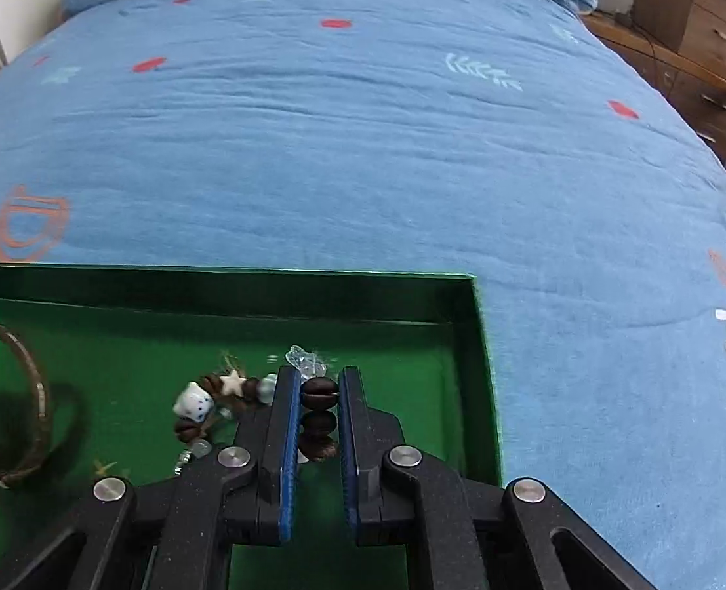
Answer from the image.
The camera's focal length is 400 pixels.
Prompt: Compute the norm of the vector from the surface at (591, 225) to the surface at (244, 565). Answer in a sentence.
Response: The Euclidean distance from the surface at (591, 225) to the surface at (244, 565) measures 27.1 centimetres.

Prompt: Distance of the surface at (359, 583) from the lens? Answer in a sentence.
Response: The surface at (359, 583) sits 11.9 centimetres from the camera.

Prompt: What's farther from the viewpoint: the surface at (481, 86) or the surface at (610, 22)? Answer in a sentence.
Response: Looking at the surface at (481, 86) and the surface at (610, 22), the one further back is the surface at (610, 22).

